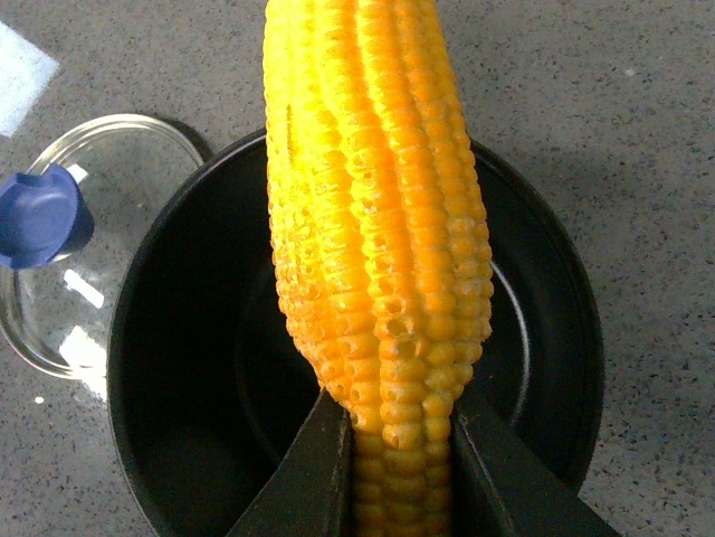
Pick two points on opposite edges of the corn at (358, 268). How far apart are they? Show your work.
Real span ≈ 4.3 cm
Edge pixels: (275, 273), (490, 261)
Apparent span = √((490 − 275)² + (273 − 261)²) = 215 px
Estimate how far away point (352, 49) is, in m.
0.087
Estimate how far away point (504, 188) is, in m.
0.141
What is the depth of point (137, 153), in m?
0.288
